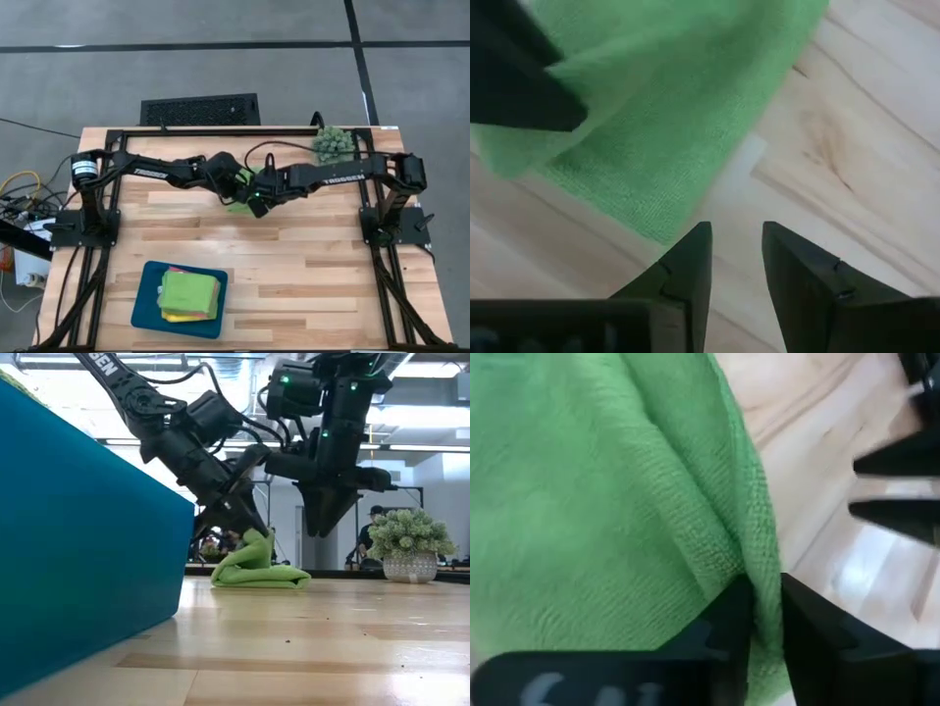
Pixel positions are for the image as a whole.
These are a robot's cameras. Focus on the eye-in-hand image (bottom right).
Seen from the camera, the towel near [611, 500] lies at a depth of 130 mm.
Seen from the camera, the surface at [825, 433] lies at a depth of 254 mm.
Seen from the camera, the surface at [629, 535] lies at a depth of 130 mm.
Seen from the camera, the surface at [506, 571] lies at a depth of 113 mm.
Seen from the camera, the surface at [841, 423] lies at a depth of 269 mm.
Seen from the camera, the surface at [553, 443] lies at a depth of 126 mm.
